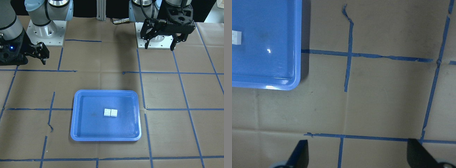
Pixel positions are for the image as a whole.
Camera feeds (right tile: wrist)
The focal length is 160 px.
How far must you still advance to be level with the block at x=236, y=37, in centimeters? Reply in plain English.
For the fingertips to be even with the block at x=236, y=37, the arm must advance 25.2 centimeters.
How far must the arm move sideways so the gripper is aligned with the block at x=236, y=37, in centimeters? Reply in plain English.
The horizontal offset in the image from the tool tip to the block at x=236, y=37 is 27.9 centimeters to the left.
